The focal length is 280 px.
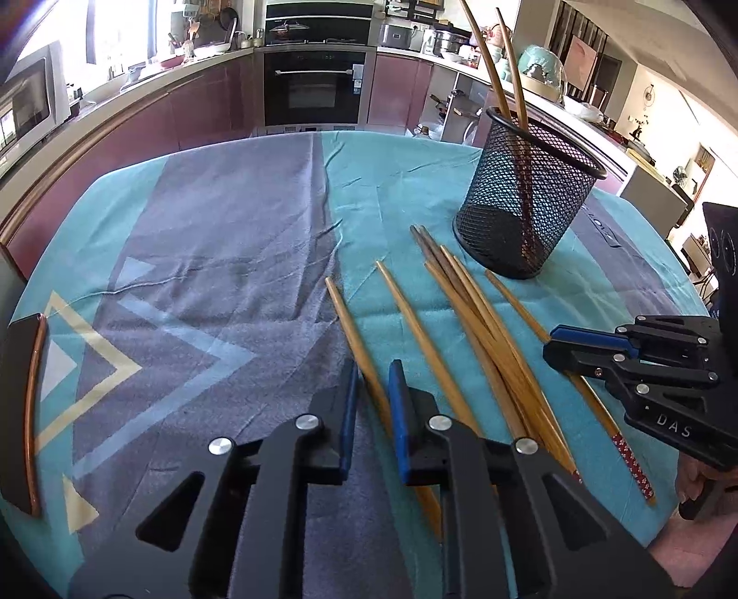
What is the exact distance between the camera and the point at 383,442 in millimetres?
109

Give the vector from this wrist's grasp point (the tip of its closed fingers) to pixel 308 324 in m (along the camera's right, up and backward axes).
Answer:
(-0.031, 0.021, -0.009)

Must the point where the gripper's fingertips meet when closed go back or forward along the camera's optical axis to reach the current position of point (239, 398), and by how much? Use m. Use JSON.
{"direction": "back", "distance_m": 0.020}

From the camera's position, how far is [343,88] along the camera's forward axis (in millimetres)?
1711

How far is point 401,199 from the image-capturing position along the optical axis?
0.721 ft

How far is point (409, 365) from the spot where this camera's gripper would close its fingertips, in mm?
19

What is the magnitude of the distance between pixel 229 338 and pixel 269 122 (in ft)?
7.59

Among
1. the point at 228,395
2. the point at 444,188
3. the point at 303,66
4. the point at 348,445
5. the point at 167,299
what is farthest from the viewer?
the point at 303,66

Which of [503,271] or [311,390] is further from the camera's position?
[503,271]

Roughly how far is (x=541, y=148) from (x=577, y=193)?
0.128ft

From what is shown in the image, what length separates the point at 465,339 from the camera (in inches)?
5.79

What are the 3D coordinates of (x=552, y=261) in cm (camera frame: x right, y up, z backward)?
(15.4, 3.1, -20.5)

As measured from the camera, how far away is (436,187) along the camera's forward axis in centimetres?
24.2

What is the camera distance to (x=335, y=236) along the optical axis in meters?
0.18

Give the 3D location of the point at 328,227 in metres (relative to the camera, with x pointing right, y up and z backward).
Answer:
(-0.029, 0.047, -0.186)

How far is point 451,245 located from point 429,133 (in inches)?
71.08

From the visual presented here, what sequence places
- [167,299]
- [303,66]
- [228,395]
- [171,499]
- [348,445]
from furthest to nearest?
[303,66]
[167,299]
[228,395]
[348,445]
[171,499]

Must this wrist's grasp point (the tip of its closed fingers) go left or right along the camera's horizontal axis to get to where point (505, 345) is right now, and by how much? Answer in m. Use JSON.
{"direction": "right", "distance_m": 0.076}

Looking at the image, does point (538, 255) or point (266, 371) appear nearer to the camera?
point (266, 371)

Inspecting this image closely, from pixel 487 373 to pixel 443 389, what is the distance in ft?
0.09

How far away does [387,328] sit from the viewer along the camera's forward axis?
145 millimetres

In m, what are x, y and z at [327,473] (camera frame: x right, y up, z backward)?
(-0.012, -0.046, -0.064)

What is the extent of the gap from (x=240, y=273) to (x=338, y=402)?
0.10 meters

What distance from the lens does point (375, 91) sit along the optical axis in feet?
5.79

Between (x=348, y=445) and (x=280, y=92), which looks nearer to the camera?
(x=348, y=445)

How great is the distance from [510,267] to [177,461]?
22.2 centimetres

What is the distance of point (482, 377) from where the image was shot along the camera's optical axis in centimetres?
13.4
